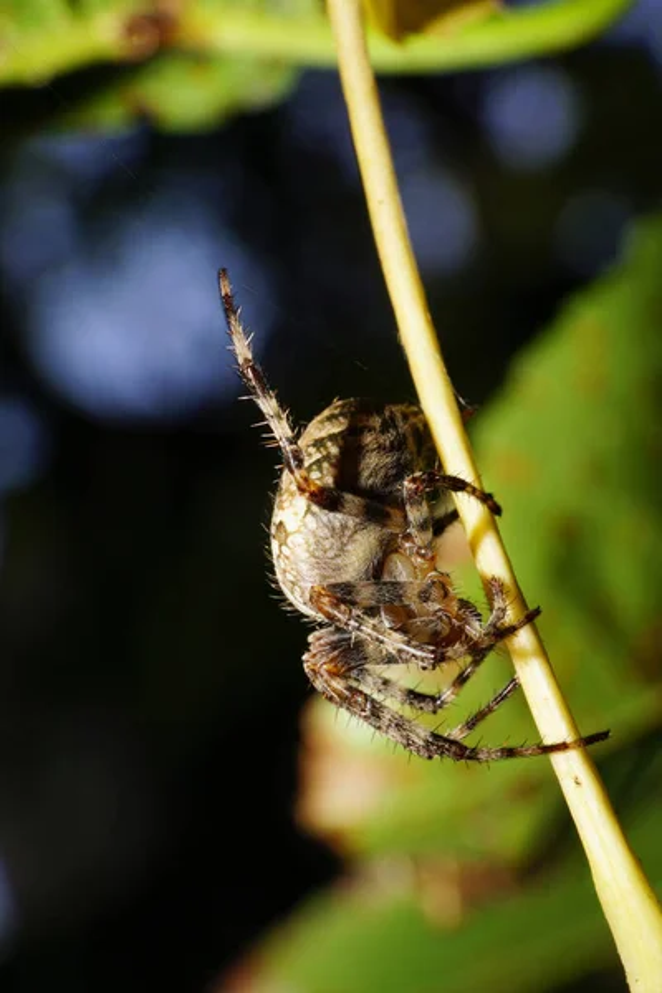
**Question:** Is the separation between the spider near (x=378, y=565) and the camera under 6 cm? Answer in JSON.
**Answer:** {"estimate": false}

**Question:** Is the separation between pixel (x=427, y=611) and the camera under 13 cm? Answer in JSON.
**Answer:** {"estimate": true}

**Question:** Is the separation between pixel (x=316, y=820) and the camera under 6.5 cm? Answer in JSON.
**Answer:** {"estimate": false}

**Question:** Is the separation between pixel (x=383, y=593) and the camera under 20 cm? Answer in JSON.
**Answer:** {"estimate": true}

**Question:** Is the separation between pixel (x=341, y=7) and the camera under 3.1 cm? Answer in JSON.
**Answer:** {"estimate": false}

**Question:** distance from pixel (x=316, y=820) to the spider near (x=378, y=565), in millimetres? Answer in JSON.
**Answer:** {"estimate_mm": 17}

